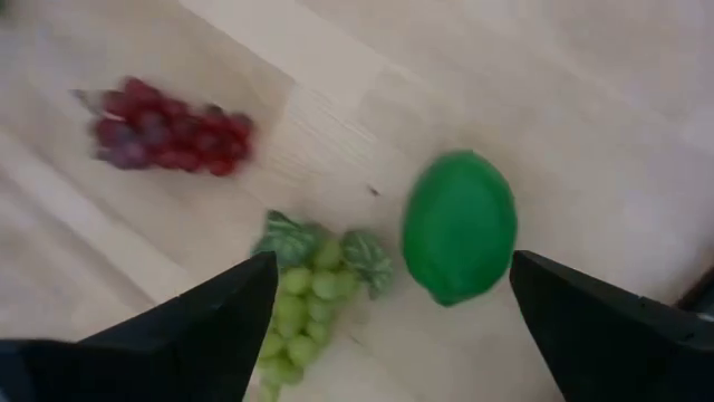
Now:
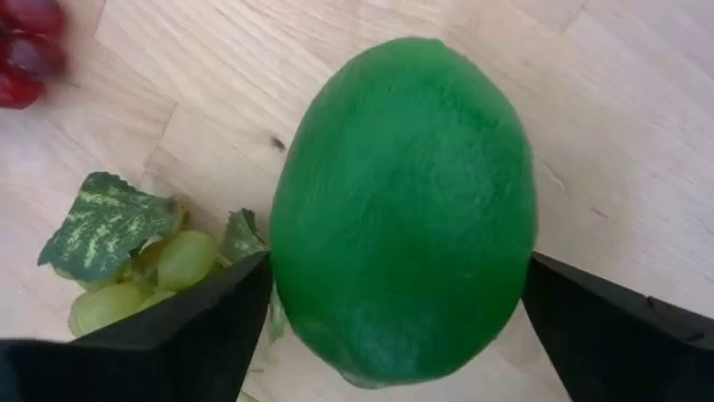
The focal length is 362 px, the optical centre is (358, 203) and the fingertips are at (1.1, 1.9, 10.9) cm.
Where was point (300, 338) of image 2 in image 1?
[415, 280]
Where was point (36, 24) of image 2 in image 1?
[240, 133]
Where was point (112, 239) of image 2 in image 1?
[299, 243]
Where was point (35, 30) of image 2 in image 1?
[240, 136]
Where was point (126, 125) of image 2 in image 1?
[282, 182]
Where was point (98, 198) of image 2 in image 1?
[280, 223]
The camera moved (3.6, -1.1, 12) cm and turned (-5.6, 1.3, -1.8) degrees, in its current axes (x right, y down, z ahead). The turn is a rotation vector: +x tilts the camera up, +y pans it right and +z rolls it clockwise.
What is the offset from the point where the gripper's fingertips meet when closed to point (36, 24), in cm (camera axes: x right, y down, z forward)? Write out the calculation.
Match in image 1: (240, 133)
Lens distortion: small
Corrected for the turn = (240, 133) rotated by (5.6, -1.3, 1.8) degrees = (231, 91)
Parallax in x = 231 − 36 = 195 px
Pixels from centre = 231 − 358 = -127 px
Depth = (focal length × move right − pixels from centre × move ahead) ÷ parallax = (362 × 3.6 − (-127) × 12) ÷ 195 = (1303.2 − (-1524)) ÷ 195 = 2827.2 ÷ 195 = 14.5 cm
Right of the camera ≈ -13.1 cm
Down from the camera ≈ -7.3 cm
From the fingertips = (right, down, depth) − fingertips = (-13.1, -7.3, 14.5) − (1.1, 1.9, 10.9) = (-14.2, -9.2, 3.6) cm
Between the fingers? no
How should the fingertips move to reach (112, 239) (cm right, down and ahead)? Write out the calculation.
Match in image 1: (299, 243)
Lens distortion: small
Corrected for the turn = (299, 243) rotated by (5.6, -1.3, 1.8) degrees = (290, 206)
Parallax in x = 290 − 112 = 178 px
Pixels from centre = 290 − 358 = -68 px
Depth = (focal length × move right − pixels from centre × move ahead) ÷ parallax = (362 × 3.6 − (-68) × 12) ÷ 178 = (1303.2 − (-816)) ÷ 178 = 2119.2 ÷ 178 = 11.9 cm
Right of the camera = (x − centre x) × depth ÷ focal length = (112 − 358) × 11.9 ÷ 362 = -8.1 cm
Down from the camera = (y − centre y) × depth ÷ focal length = (239 − 203) × 11.9 ÷ 362 = 1.2 cm
From the fingertips = (right, down, depth) − fingertips = (-8.1, 1.2, 11.9) − (1.1, 1.9, 10.9) = (-9.2, -0.7, 1.0) cm
Between the fingers? no
